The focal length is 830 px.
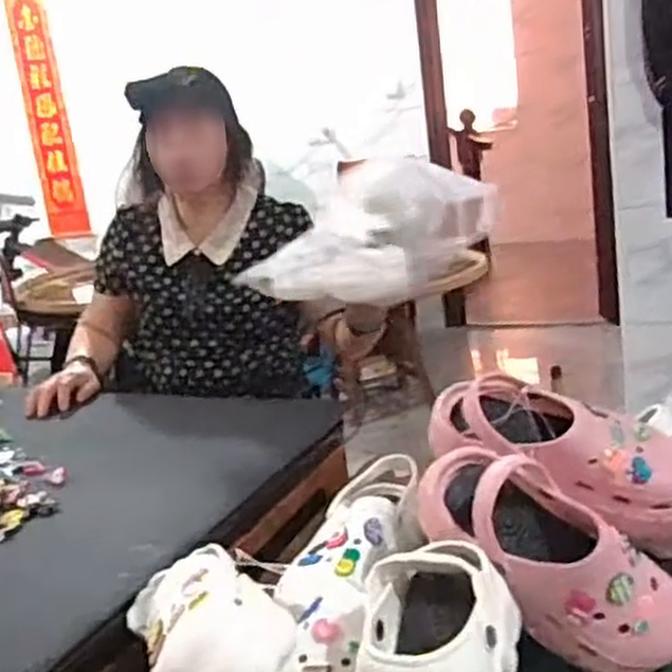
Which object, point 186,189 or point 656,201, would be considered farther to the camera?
point 656,201

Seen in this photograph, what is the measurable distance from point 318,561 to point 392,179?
49.4 cm

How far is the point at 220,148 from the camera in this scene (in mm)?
1430

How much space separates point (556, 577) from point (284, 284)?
0.645 m

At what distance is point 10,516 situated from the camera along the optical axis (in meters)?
0.973

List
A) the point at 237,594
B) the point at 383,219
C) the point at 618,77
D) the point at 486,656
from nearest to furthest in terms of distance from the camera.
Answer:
the point at 486,656 → the point at 237,594 → the point at 383,219 → the point at 618,77

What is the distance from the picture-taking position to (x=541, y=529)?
0.740 meters

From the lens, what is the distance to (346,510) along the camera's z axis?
907 millimetres

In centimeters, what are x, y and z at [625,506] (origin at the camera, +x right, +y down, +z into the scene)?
(27.3, 16.0, 78.6)

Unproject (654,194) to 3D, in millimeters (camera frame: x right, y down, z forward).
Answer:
(995, -443, 2563)

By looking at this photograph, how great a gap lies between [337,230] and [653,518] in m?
0.554

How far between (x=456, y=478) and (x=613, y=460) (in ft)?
0.491

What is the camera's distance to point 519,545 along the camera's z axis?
0.744m

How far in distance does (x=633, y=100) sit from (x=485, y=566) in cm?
216.8

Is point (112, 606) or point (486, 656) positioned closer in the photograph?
point (486, 656)

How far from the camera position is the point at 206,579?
702mm

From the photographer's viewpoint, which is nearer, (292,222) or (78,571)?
(78,571)

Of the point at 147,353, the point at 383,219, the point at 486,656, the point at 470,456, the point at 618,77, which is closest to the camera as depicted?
the point at 486,656

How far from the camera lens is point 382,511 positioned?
2.934 ft

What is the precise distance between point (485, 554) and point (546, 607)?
70 millimetres

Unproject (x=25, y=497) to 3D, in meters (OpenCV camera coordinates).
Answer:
(-0.374, 0.195, 1.012)

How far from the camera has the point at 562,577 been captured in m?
0.694

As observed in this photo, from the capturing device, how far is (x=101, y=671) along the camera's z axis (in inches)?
30.05
